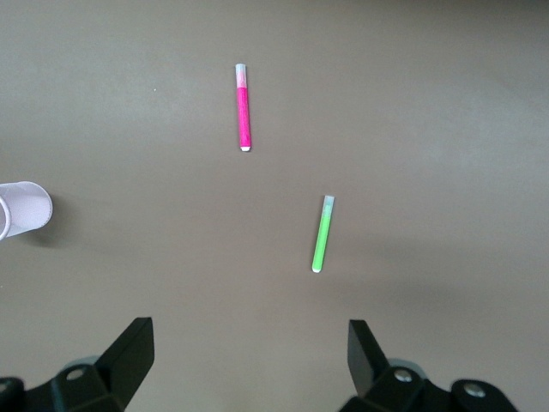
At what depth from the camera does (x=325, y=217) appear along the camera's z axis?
555 mm

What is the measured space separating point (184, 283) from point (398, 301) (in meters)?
0.378

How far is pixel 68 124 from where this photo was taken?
538mm

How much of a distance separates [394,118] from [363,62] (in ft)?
0.334

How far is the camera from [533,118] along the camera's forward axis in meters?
0.532

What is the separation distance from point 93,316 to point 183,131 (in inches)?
14.57

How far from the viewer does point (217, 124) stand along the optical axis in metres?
0.537

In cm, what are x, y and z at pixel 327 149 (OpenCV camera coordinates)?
(8.3, -9.4, 54.3)

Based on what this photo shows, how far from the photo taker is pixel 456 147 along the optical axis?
0.541 meters

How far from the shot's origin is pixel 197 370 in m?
0.610

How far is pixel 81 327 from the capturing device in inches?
23.51

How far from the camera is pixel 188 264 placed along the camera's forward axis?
57.6 cm

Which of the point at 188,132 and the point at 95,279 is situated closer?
the point at 188,132

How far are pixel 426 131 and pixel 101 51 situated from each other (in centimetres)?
53.5

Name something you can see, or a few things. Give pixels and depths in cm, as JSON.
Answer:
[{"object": "green pen", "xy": [322, 234], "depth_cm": 55.8}]

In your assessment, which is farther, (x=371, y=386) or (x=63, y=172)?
(x=63, y=172)

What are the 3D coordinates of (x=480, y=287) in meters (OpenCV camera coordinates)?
(0.360, 0.141, 0.580)

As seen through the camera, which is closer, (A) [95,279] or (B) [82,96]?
(B) [82,96]
